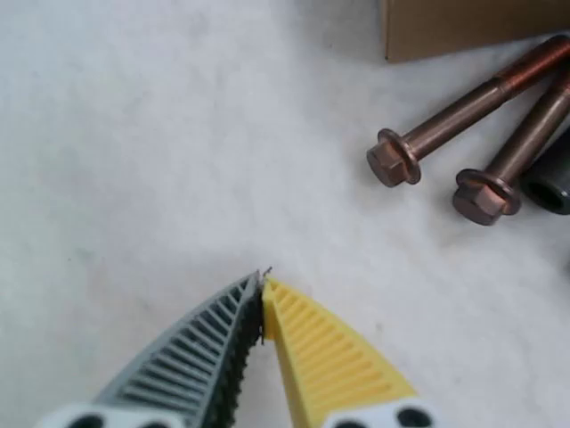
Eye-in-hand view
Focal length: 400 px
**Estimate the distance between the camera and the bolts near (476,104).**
13.0 cm

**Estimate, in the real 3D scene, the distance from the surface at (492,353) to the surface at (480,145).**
6.9 cm

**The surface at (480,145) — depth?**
14.0 cm

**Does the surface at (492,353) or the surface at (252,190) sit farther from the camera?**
the surface at (252,190)

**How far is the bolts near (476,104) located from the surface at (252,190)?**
8.2 cm

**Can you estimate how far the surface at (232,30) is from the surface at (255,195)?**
7.1 cm

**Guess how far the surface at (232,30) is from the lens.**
16.7 cm

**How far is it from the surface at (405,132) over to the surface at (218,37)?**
8.7 cm

